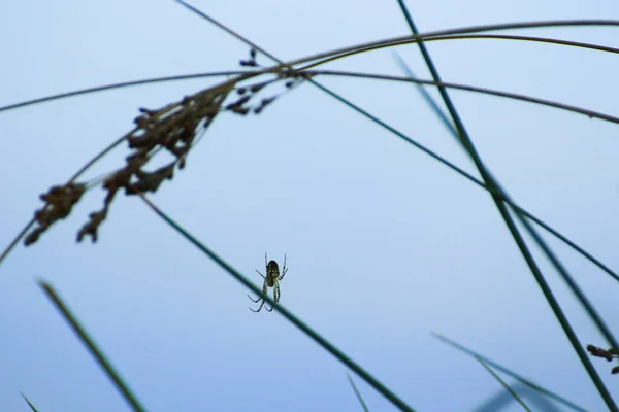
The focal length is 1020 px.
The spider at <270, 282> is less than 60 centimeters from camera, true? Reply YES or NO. YES
